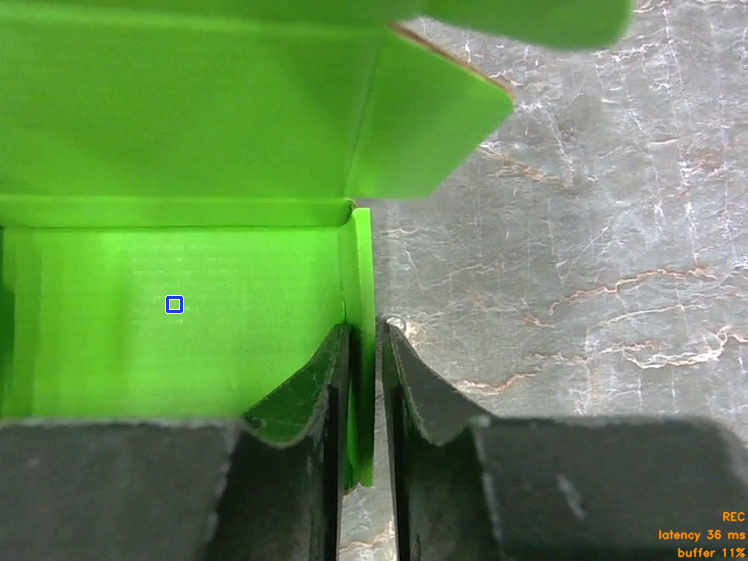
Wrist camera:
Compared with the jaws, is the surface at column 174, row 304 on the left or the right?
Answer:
left
